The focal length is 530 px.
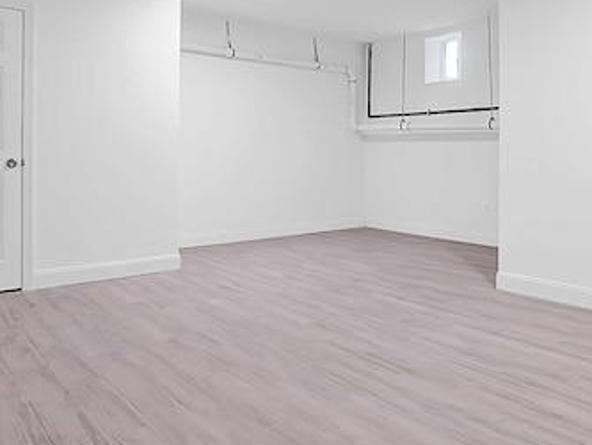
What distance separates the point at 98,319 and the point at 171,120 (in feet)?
6.64

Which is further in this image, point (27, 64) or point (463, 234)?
point (463, 234)

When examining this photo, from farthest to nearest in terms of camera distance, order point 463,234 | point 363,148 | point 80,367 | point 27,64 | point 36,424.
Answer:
point 363,148
point 463,234
point 27,64
point 80,367
point 36,424

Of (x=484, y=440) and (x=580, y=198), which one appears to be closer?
(x=484, y=440)

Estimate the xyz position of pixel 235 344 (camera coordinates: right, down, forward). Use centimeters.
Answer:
(-30, 66, 314)

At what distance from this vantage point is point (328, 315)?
359 centimetres

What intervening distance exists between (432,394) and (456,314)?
4.06ft

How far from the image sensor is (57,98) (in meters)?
4.54

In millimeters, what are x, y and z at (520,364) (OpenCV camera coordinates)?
(1139, 718, 2605)

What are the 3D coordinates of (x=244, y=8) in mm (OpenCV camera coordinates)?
(-546, -2381, 5876)

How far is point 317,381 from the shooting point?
2.57m

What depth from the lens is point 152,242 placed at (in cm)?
509

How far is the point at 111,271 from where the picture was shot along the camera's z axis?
4.87m

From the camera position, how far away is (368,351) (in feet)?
9.54

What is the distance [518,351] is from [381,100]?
5178 millimetres

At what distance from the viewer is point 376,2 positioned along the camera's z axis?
5383mm

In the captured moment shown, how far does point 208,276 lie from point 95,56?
6.75 feet

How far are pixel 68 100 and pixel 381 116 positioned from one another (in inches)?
162

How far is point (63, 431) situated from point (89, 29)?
3.39 m

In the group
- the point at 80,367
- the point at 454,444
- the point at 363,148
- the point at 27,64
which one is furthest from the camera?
the point at 363,148

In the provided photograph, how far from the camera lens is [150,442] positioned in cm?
214

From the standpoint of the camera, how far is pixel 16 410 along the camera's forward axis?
2487mm
